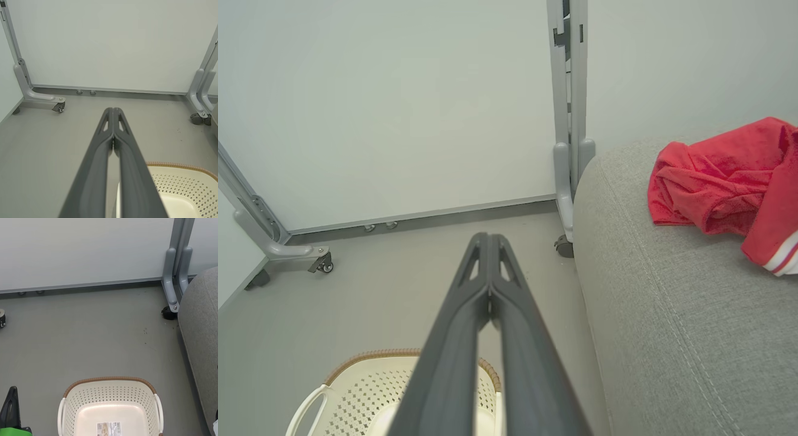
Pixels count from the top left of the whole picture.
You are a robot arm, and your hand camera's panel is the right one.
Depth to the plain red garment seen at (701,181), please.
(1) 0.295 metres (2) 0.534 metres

1

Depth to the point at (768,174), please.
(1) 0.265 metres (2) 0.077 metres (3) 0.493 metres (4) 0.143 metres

1

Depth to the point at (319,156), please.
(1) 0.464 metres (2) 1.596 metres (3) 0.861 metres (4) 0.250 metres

3

